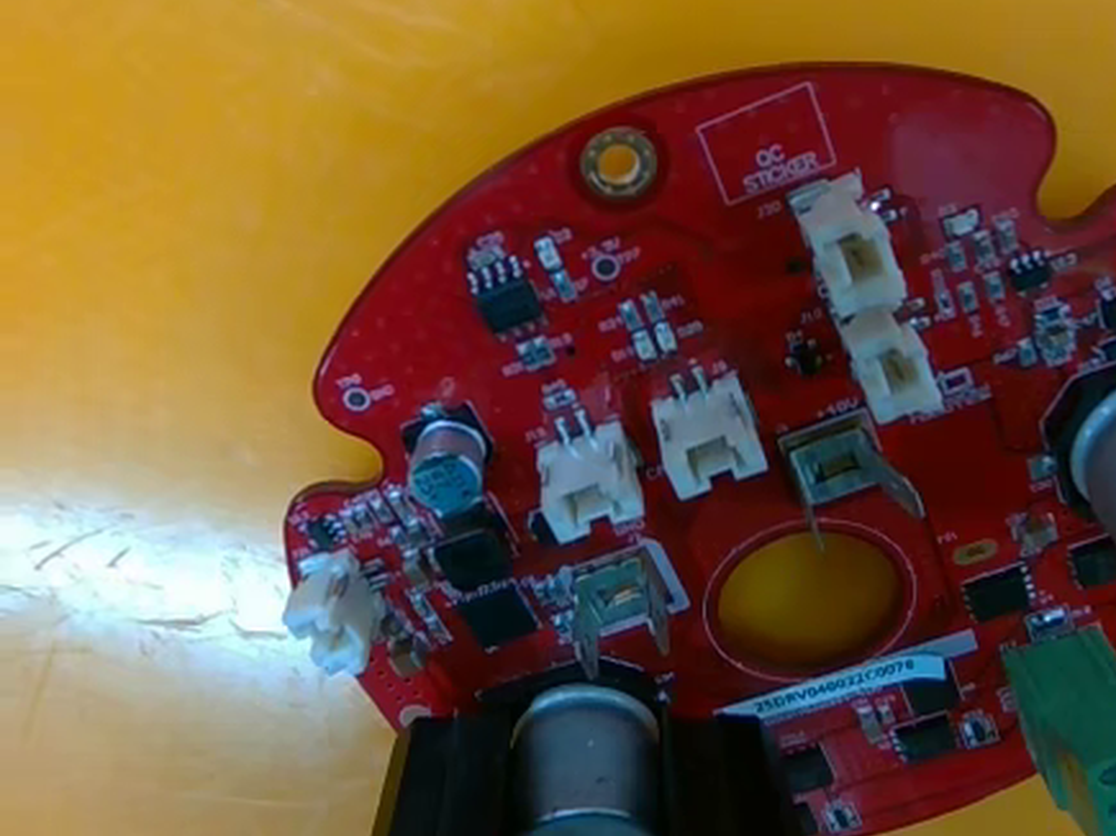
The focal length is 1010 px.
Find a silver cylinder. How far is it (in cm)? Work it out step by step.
Location: (583, 801)
Edges: (513, 808), (661, 798)
Apparent size = √((661 - 513)² + (808 - 798)²) = 148 px
True size ≈ 1.4 cm
Distance = focal length × true size / apparent size = 1010 × 1.4 / 148 = 9.6 cm
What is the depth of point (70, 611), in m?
0.112
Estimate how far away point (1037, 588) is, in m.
0.100
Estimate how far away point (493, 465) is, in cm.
9.4
